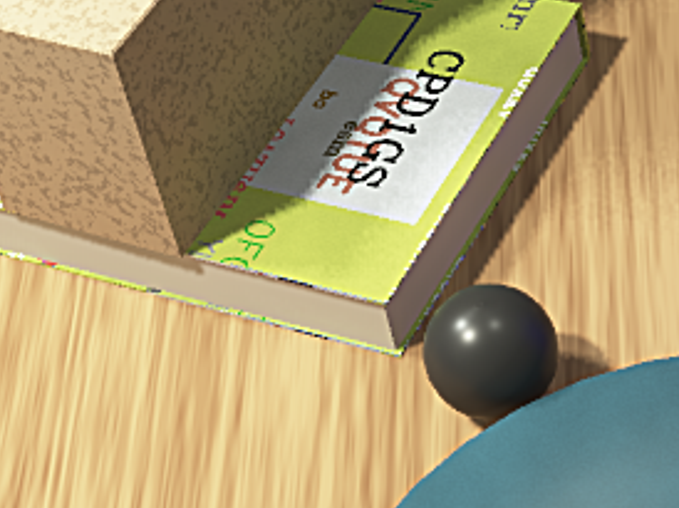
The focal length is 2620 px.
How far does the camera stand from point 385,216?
80.7 centimetres

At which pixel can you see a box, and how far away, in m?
[177, 23], 0.779 m

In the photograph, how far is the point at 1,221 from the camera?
33.65 inches

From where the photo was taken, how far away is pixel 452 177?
81.4 centimetres

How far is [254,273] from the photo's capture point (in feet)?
2.65

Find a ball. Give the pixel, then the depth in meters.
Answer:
(491, 350), 0.745 meters
